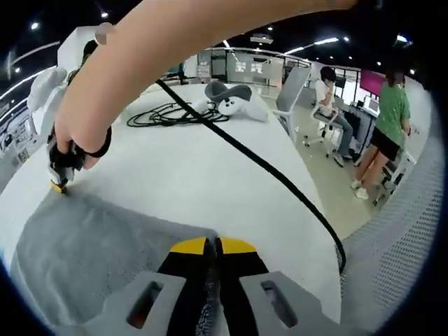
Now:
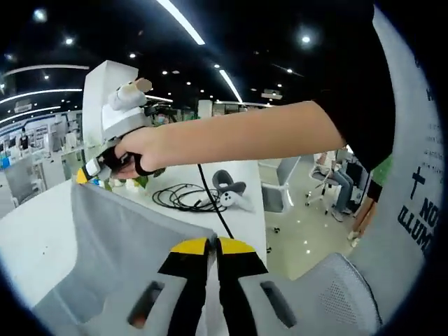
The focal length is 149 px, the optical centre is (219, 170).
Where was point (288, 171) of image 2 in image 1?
[291, 100]
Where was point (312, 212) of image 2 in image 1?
[313, 153]
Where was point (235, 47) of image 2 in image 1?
out of view
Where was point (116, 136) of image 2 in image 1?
moved
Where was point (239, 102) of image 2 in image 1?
[226, 47]
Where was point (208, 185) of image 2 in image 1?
[200, 103]
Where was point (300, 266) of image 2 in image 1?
hidden
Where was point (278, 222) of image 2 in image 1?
hidden
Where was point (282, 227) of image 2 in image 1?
hidden
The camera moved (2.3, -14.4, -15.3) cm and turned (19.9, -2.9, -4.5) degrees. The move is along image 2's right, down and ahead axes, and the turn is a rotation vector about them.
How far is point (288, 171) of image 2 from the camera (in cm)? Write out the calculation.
Same point in image 1: (291, 100)
Lens distortion: too large to triangulate
Depth ≈ 102.8 cm
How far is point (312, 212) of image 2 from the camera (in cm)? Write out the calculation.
Same point in image 1: (313, 153)
Lens distortion: too large to triangulate
Depth ≈ 190.1 cm
